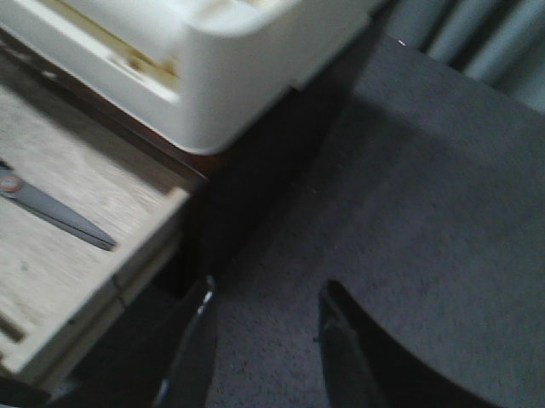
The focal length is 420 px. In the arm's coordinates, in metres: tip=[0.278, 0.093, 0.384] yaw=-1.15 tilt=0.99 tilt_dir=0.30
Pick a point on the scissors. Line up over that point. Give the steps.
Scissors: pixel (27, 195)
Spot straight below the gripper: below the picture
Offset right in the picture ≈ -0.132 m
Offset up in the picture ≈ 0.112 m
Picture right, in the arm's axes = (cos(yaw), sin(yaw)) = (cos(-1.15), sin(-1.15)) = (0.408, -0.913)
Picture up, in the arm's axes = (-sin(yaw), cos(yaw)) = (0.913, 0.408)
Move = offset right × picture right + offset up × picture up = -0.132 × (0.408, -0.913) + 0.112 × (0.913, 0.408) = (0.048, 0.166) m
Target = tip + move = (0.278, 0.093) + (0.048, 0.166) = (0.326, 0.259) m
Distance to move = √(0.048² + 0.166²) = 0.173 m
Lined up to begin with (within 0.02 m)? 0.173 ≥ 0.02, so no
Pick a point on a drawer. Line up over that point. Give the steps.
Drawer: pixel (139, 201)
Spot straight below the gripper: below the picture
Offset right in the picture ≈ -0.065 m
Offset up in the picture ≈ 0.109 m
Picture right, in the arm's axes = (cos(yaw), sin(yaw)) = (cos(-1.15), sin(-1.15)) = (0.408, -0.913)
Picture up, in the arm's axes = (-sin(yaw), cos(yaw)) = (0.913, 0.408)
Move = offset right × picture right + offset up × picture up = -0.065 × (0.408, -0.913) + 0.109 × (0.913, 0.408) = (0.073, 0.104) m
Target = tip + move = (0.278, 0.093) + (0.073, 0.104) = (0.351, 0.197) m
Distance to move = √(0.073² + 0.104²) = 0.127 m
Lined up to begin with (within 0.02 m)? 0.127 ≥ 0.02, so no
